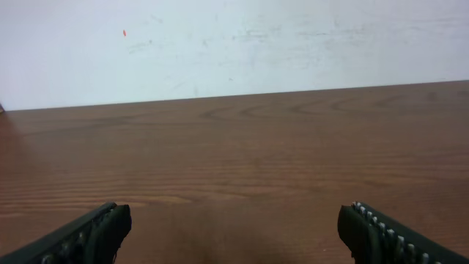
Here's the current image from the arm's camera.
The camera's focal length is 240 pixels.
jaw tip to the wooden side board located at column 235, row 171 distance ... 0.27 m
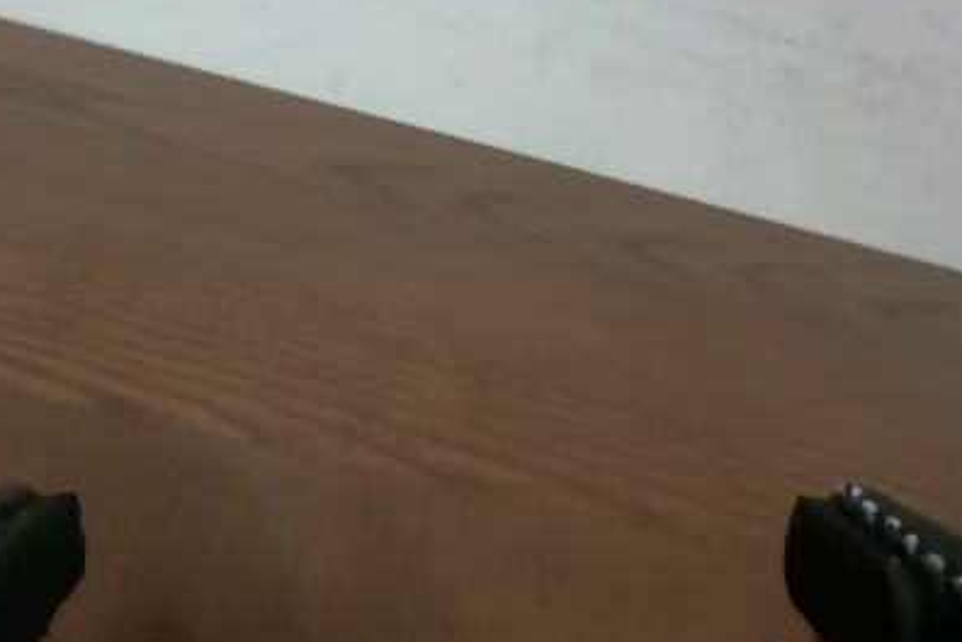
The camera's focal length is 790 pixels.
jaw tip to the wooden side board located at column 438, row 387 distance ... 0.27 m
